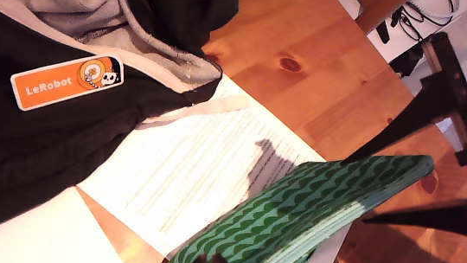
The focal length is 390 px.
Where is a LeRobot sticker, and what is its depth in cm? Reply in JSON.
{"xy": [48, 85], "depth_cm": 34.6}
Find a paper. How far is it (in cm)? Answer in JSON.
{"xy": [179, 172], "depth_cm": 38.3}
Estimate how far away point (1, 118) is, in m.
0.33
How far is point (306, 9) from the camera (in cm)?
53.4
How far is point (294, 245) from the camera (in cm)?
25.8
